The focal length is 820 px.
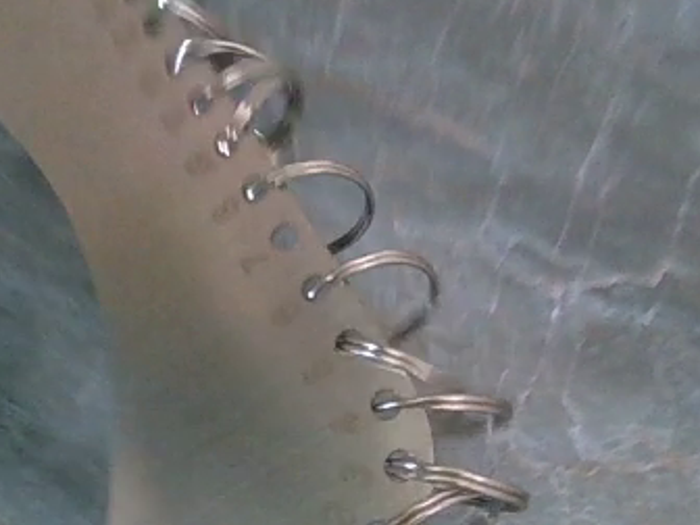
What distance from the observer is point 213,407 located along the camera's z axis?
0.140 meters

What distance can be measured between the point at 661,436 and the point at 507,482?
3.2 cm

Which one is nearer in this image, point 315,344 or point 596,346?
point 315,344

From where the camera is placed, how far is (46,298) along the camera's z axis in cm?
15.5

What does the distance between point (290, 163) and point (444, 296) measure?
0.039 m

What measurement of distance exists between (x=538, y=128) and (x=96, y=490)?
111 millimetres

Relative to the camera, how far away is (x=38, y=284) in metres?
0.155

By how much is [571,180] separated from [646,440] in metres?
0.053

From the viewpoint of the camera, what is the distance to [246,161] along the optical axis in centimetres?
14.5

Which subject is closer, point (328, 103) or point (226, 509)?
point (226, 509)

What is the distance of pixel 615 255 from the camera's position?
0.534 feet

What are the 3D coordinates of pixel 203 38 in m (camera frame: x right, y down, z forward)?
(-0.027, -0.041, 0.156)

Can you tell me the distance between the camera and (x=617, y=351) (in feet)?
0.522

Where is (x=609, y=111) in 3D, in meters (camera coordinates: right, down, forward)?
(0.052, -0.030, 0.168)

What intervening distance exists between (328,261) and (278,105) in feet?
0.133

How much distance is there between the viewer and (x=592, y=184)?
0.165m

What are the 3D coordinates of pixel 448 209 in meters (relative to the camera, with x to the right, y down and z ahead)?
(0.019, -0.010, 0.163)

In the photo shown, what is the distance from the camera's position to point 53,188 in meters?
0.159

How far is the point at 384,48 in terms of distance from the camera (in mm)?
168

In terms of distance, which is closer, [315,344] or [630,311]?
[315,344]

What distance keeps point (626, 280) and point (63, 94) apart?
113mm
